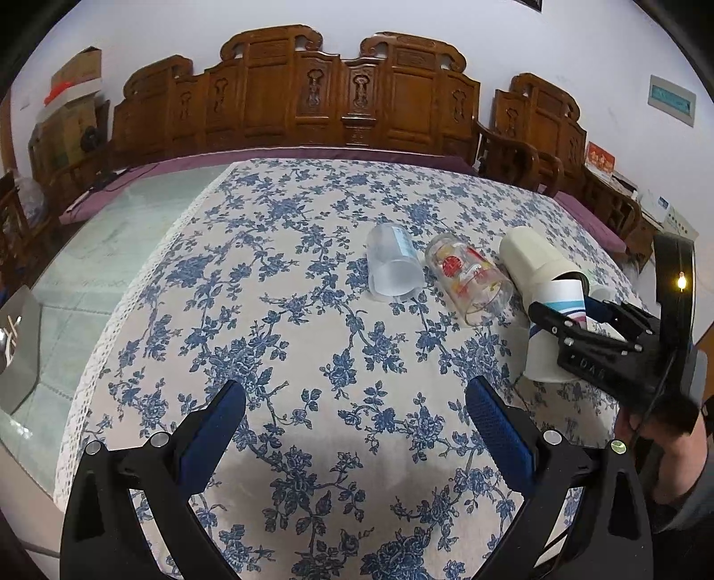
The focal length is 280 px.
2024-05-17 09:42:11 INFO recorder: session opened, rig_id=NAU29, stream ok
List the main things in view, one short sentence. There are several cups, a blue-and-white floral tablecloth, black gripper parts, a hand, a carved wooden bench and some cardboard boxes.
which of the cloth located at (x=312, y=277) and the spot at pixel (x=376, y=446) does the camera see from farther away cloth located at (x=312, y=277)
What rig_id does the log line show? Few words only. NAU29
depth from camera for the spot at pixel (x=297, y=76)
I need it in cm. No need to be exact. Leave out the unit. 95
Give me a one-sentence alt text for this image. A hand-held gripper holds a cup over a floral-covered table, with a carved wooden bench behind it.
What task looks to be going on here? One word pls Stacking
